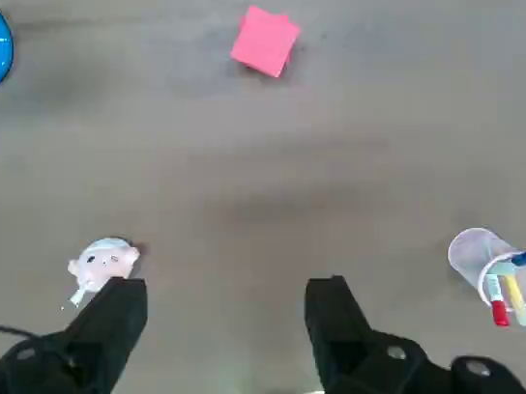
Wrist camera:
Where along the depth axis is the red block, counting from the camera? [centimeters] 41.5
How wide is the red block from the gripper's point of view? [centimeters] 6.1
